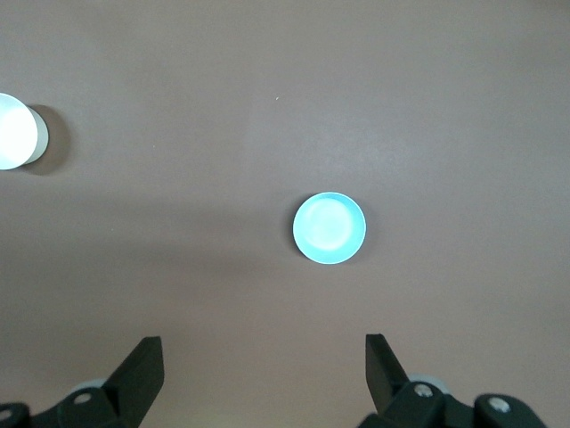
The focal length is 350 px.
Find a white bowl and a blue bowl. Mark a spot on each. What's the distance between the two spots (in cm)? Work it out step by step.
White bowl: pixel (13, 131), depth ~ 57.4 cm
Blue bowl: pixel (329, 228), depth ~ 60.8 cm
Difference across the image ~ 56.0 cm
Depth difference = 60.8 - 57.4 = 3.4 cm
Distance = sqrt(difference across the image**2 + depth difference**2) = sqrt(56.0**2 + 3.4**2) = 56.1 cm
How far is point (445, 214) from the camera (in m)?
0.61
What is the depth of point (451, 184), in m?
0.60
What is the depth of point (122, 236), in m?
0.62
